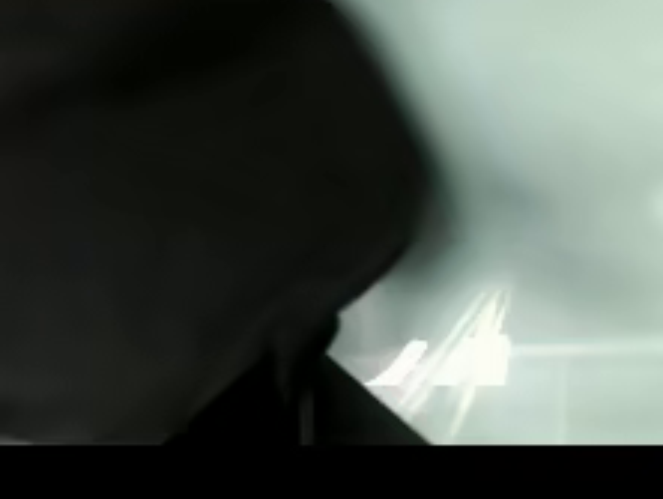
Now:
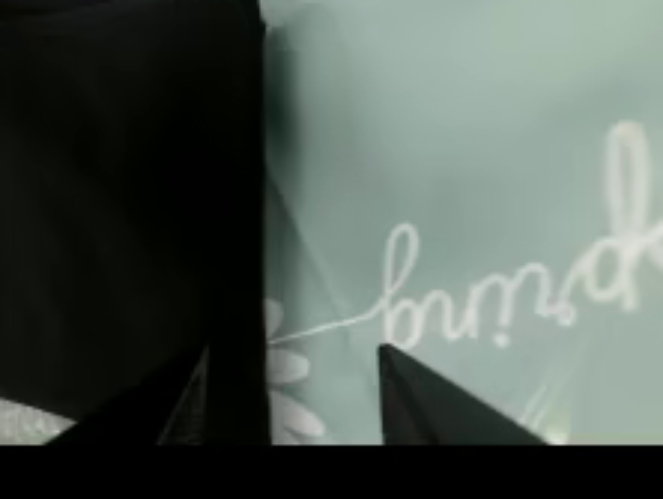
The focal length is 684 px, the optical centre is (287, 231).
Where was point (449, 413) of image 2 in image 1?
on the gripper
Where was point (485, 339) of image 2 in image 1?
moved
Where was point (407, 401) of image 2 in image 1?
on the gripper
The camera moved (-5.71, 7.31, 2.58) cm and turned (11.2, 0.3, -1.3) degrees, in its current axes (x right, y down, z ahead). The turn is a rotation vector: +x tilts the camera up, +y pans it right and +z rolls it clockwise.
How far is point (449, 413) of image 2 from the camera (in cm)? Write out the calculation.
Match in image 1: it moves with the camera, so can't triangulate
Depth: about 14.5 cm
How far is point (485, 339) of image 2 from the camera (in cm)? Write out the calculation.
Match in image 1: it moved, so can't triangulate
Depth: about 21.0 cm
